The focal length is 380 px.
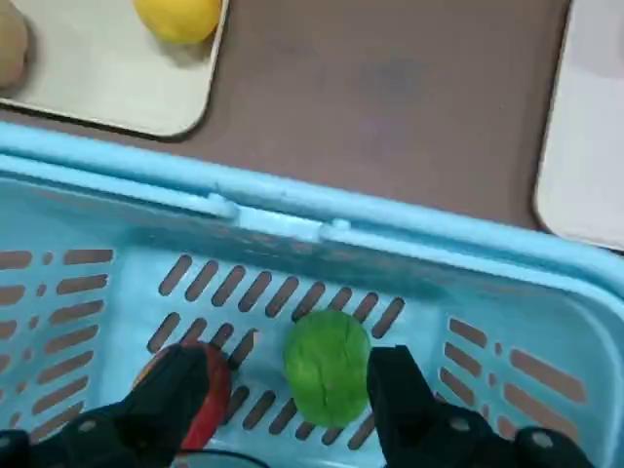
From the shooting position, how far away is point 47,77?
301 mm

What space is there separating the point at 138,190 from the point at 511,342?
20.5cm

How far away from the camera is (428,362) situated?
302 mm

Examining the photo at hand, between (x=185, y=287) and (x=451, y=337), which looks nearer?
(x=451, y=337)

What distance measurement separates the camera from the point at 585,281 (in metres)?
0.13

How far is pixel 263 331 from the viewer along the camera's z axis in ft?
0.99

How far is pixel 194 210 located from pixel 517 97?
0.961ft

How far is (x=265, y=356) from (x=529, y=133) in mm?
283

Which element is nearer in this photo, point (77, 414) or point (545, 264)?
point (545, 264)

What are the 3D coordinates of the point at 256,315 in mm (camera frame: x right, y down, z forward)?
(-47, 62, 303)

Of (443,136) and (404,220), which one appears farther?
(443,136)

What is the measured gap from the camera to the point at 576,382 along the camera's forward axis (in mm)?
166

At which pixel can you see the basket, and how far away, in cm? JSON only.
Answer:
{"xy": [292, 203], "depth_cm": 12.8}

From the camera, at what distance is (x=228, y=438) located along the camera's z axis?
0.30 meters

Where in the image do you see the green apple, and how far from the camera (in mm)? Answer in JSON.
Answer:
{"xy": [328, 369], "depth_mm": 240}

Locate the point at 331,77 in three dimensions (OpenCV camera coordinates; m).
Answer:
(0.013, -0.131, 0.306)

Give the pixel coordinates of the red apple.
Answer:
(215, 394)

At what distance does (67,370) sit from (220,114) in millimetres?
218

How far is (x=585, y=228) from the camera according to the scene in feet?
1.00

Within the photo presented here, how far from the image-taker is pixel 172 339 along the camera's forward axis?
301 millimetres
